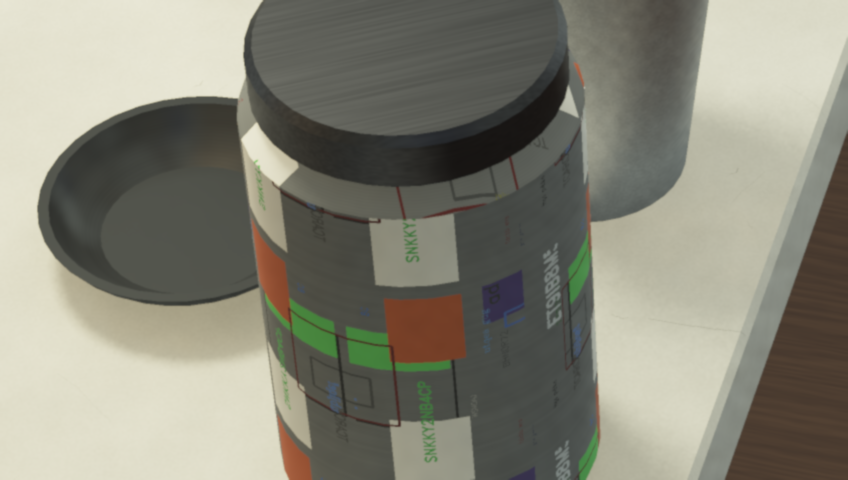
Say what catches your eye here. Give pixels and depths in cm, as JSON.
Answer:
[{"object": "jar", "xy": [422, 238], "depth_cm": 82.6}]

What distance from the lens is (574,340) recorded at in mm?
875

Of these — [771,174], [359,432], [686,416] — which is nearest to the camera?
[359,432]

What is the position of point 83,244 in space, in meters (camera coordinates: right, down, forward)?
(-0.088, 0.001, 0.980)

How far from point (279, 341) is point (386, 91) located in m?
0.081

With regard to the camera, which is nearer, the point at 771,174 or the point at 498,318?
the point at 498,318

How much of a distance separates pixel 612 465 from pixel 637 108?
0.095 m

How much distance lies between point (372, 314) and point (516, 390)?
0.144 feet

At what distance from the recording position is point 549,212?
0.840 m

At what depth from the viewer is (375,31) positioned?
0.837m

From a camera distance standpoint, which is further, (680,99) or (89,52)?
(89,52)

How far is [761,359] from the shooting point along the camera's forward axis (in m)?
0.976

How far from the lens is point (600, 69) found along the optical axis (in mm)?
939

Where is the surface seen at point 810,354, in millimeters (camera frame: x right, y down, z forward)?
(221, 65, 2157)

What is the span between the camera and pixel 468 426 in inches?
34.15

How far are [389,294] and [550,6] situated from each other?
7.3 cm

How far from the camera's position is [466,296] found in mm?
840

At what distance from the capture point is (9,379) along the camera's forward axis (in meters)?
0.956
